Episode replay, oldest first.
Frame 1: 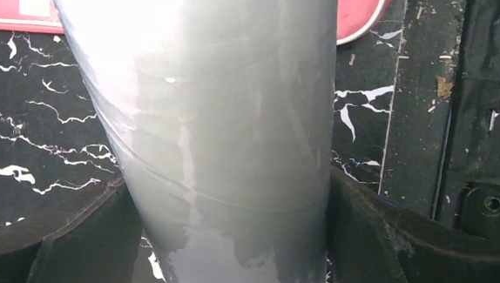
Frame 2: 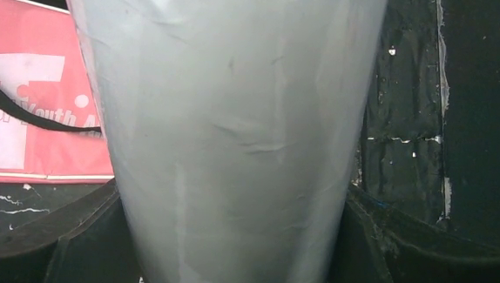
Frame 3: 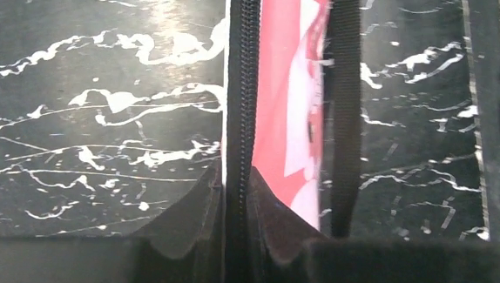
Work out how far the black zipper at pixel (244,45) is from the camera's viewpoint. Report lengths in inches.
4.7 in

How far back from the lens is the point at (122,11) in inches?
10.0 in

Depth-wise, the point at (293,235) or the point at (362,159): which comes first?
the point at (293,235)

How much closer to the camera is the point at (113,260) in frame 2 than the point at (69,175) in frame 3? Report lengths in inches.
6.8 in

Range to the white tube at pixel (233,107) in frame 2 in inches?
2.5 in

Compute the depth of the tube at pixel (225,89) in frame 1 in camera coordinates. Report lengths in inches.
3.1 in

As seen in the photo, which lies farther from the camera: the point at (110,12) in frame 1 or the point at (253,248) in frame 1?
the point at (253,248) in frame 1

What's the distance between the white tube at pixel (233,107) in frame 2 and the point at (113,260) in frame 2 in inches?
2.5 in

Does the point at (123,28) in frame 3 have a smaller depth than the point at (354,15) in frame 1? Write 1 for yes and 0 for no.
0

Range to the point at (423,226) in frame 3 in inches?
11.8 in

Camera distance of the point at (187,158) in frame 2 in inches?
2.8 in

